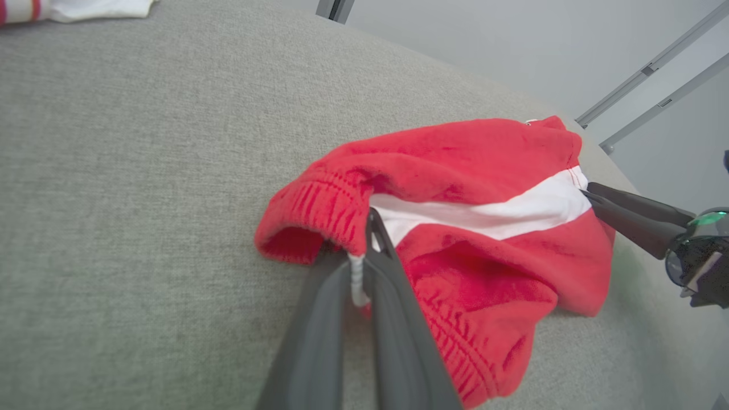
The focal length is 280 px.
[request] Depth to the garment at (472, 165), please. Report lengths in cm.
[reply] About 18.2cm
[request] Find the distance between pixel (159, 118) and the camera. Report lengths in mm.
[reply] About 145mm
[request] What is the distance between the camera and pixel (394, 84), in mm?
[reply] About 271mm
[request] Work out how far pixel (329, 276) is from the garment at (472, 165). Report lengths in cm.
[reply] About 14.2cm
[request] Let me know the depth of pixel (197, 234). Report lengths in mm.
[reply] About 123mm
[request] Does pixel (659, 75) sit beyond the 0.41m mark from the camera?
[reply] Yes
